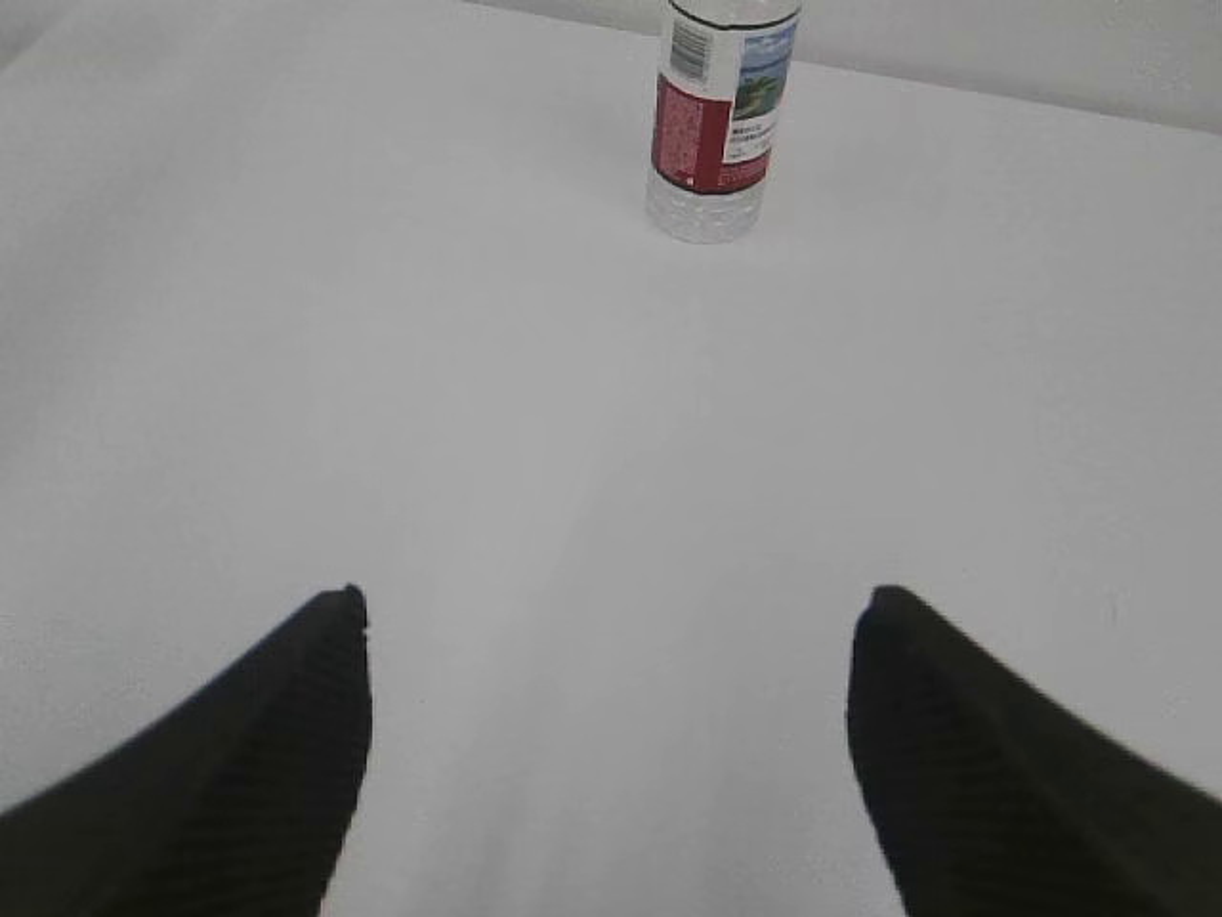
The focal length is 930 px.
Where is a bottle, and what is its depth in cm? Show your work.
Location: (728, 48)
Endpoints: (655, 113), (775, 123)
Size in pixels = √((775 − 655)² + (123 − 113)²) = 120 px
True size ≈ 5.8 cm
Depth = focal length × true size / size in pixels = 930 × 5.8 / 120 = 45.0 cm
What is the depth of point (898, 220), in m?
0.52
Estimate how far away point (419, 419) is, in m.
0.42
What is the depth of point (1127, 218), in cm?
53.1
